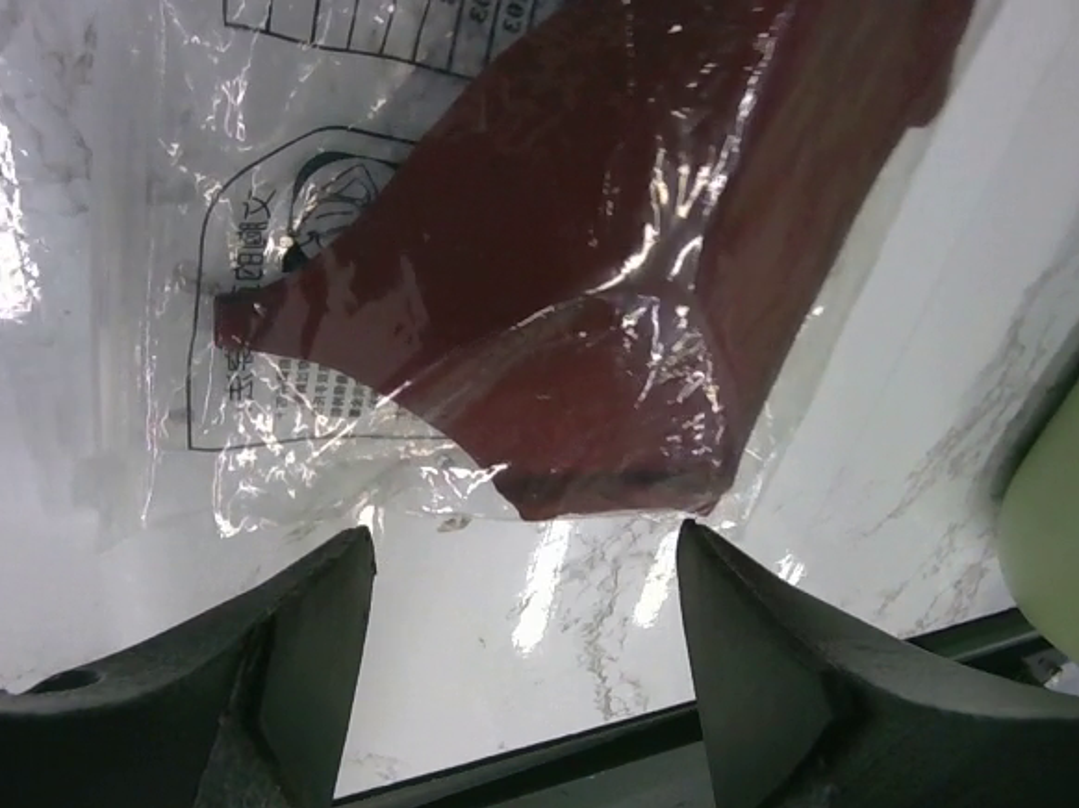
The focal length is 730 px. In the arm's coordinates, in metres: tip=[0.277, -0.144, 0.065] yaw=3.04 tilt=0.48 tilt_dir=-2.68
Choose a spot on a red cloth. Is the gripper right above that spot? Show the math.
Red cloth: at (583, 278)
Going straight down, the gripper lands at: (445, 416)
Offset right in the picture ≈ 0.033 m
Offset up in the picture ≈ 0.035 m
Picture right, in the arm's axes = (cos(yaw), sin(yaw)) = (cos(3.04), sin(3.04)) = (-0.995, 0.101)
Picture up, in the arm's axes = (-sin(yaw), cos(yaw)) = (-0.101, -0.995)
Move = offset right · picture right + offset up · picture up = 0.033 · (-0.995, 0.101) + 0.035 · (-0.101, -0.995) = (-0.036, -0.031) m
Target = tip + move = (0.277, -0.144) + (-0.036, -0.031) = (0.241, -0.175) m
Distance to move = √((-0.036)² + (-0.031)²) = 0.048 m
Lined up (within 0.02 m)? 0.048 ≥ 0.02, so no
